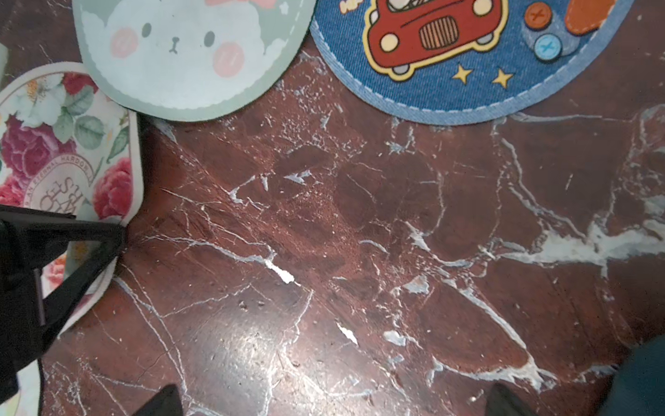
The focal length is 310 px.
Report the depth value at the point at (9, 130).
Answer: About 23.4 cm
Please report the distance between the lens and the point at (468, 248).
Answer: About 17.5 cm
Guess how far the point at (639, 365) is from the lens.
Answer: About 14.2 cm
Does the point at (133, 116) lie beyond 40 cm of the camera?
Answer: No
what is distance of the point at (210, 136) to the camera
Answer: About 20.6 cm
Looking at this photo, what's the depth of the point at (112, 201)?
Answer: About 21.2 cm
